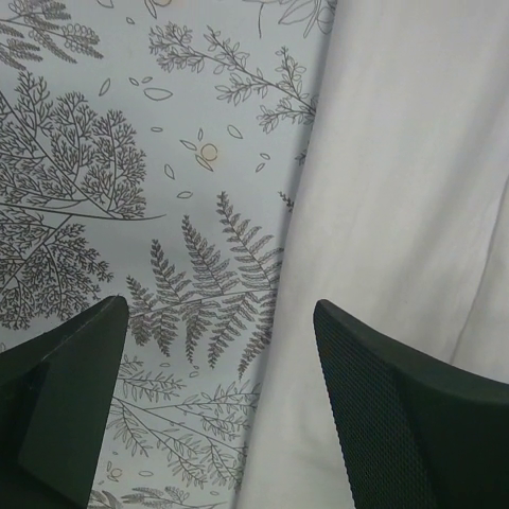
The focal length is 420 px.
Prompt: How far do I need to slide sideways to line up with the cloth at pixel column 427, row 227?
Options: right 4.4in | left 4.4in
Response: right 4.4in

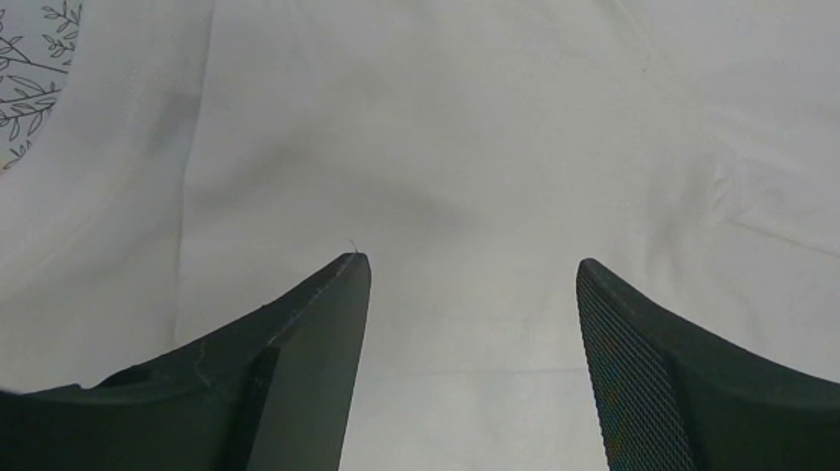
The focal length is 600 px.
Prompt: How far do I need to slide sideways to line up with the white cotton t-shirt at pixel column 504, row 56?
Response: right 0.5in

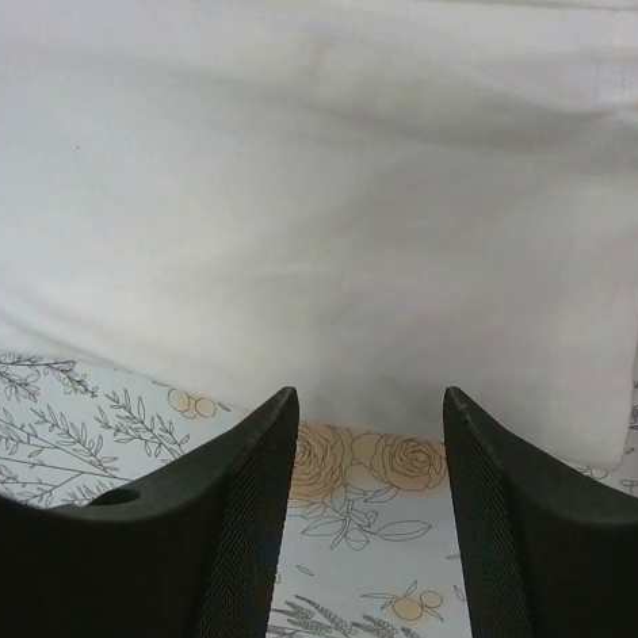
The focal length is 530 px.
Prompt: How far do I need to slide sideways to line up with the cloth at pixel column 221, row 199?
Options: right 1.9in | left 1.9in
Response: left 1.9in

